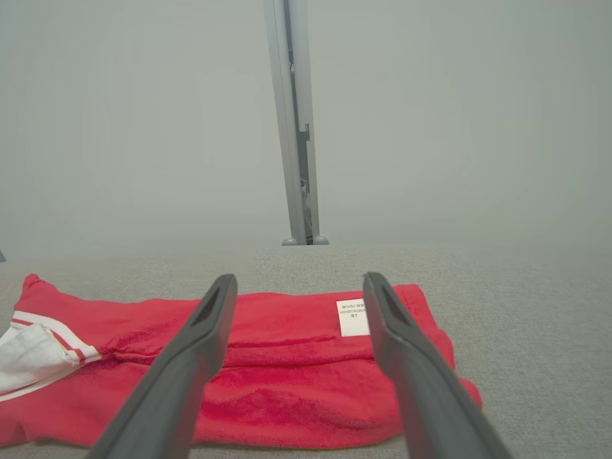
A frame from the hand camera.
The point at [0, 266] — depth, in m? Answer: Roughly 0.481 m.
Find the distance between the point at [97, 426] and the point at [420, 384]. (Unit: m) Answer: Roughly 0.227 m.
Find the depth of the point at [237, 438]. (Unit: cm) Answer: Roughly 18.0 cm.
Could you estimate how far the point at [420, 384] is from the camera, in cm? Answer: Roughly 6.5 cm.
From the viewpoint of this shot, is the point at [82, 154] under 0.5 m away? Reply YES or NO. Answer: NO.
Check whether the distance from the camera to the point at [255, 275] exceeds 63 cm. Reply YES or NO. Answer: NO.
